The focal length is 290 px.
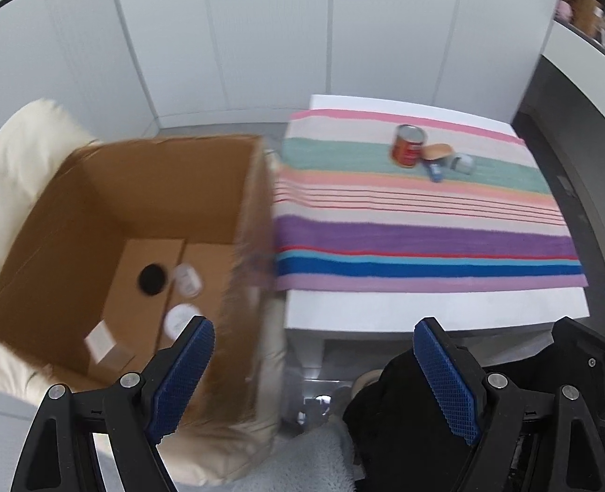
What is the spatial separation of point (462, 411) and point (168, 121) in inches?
63.94

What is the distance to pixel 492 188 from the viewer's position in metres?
0.466

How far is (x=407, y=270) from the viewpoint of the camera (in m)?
0.386

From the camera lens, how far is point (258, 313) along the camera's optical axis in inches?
11.69

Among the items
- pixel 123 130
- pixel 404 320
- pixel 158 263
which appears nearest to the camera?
pixel 404 320

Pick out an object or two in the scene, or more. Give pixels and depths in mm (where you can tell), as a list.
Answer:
- black disc (152, 279): 415 mm
- open cardboard box (137, 227): 439 mm
- small white carton (100, 341): 313 mm
- white table (437, 311)
- red tin can (407, 145): 449 mm
- grey-blue jar (464, 164): 458 mm

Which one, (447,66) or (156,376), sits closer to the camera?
(156,376)

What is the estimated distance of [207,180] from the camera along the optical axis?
34.3 cm

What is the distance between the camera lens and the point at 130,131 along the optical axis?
1104 mm

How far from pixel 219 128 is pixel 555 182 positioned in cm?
181.4

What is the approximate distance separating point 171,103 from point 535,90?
2.283m

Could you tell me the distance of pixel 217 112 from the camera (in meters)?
1.258

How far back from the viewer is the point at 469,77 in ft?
3.002

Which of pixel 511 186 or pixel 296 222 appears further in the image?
pixel 511 186

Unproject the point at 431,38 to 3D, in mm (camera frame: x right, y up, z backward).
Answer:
(488, 801, -816)

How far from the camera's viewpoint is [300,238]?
0.411 metres

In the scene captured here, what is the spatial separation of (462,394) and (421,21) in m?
1.189

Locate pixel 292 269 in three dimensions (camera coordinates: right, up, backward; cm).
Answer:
(-1.3, -3.2, -39.0)
